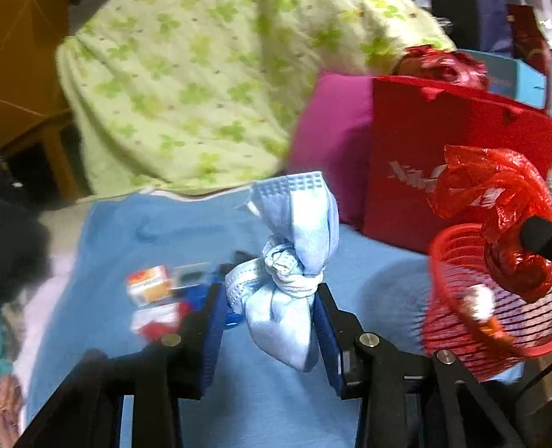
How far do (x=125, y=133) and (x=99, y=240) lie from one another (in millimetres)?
443

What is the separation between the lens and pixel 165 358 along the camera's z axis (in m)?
0.066

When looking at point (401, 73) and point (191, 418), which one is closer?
point (191, 418)

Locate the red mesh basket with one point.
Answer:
(496, 315)

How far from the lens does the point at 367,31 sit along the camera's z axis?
0.560m

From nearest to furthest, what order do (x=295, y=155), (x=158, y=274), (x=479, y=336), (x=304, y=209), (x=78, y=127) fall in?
1. (x=304, y=209)
2. (x=479, y=336)
3. (x=158, y=274)
4. (x=295, y=155)
5. (x=78, y=127)

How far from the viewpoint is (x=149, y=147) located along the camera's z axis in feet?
2.836

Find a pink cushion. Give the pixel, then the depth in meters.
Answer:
(331,142), 0.564 meters

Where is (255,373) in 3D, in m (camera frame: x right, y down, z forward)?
(-0.026, 0.205, 0.320)

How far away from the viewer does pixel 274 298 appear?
0.105 metres

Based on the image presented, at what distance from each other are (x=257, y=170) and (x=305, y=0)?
2.098 feet

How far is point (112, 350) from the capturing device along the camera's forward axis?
0.361 m

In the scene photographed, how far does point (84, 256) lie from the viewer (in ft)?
1.949

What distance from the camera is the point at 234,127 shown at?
96.8cm

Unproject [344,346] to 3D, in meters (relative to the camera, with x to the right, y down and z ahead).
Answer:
(0.022, 0.039, 0.077)

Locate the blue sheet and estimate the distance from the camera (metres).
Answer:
(267, 423), 0.257 metres

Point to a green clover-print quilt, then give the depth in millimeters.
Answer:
(202,77), 907 millimeters

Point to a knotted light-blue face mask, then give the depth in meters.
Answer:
(288, 285), 0.103 meters

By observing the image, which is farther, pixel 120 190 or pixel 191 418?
pixel 120 190

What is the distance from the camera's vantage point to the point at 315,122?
63.7 cm

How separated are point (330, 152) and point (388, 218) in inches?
7.76

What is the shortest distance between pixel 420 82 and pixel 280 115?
2.140 feet
